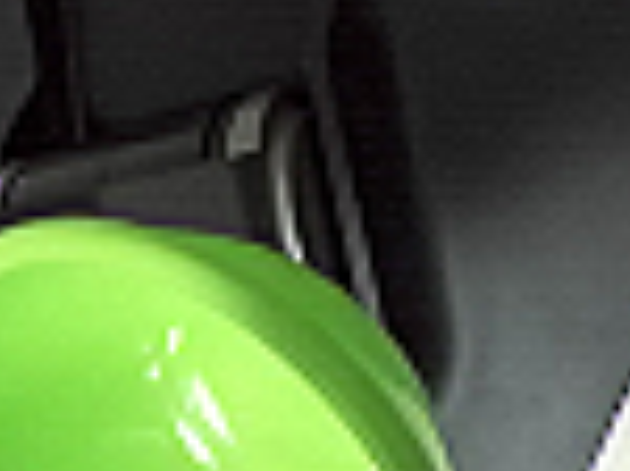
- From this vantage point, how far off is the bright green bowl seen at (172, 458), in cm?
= 18.4
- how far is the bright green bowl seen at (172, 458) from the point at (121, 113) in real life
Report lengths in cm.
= 34.6
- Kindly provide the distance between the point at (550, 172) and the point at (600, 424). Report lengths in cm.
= 12.4
